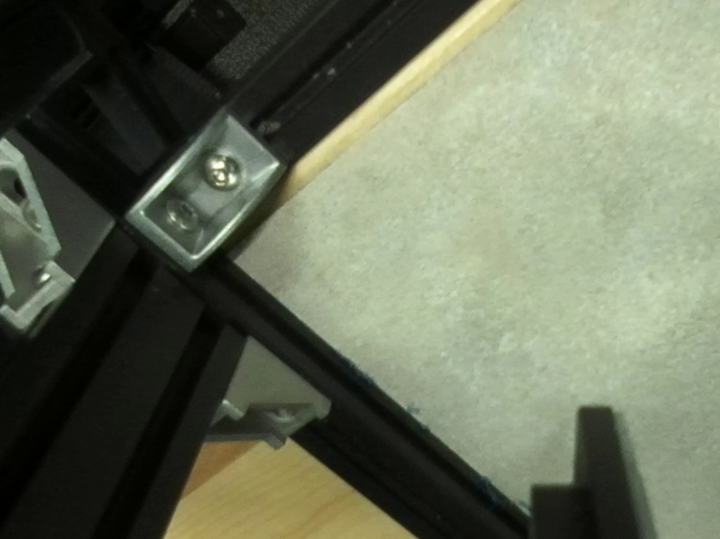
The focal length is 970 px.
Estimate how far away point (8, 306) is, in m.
0.208
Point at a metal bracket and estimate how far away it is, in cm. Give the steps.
Position in the image: (218, 177)
Opposite edges: (157, 245), (257, 137)
Span in the image = √((257 - 157)² + (245 - 137)²) = 147 px
Physical span ≈ 3.4 cm
Depth = focal length × physical span / span in the image = 970 × 3.4 / 147 = 22.4 cm
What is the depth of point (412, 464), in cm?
27.3
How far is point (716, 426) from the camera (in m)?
0.283
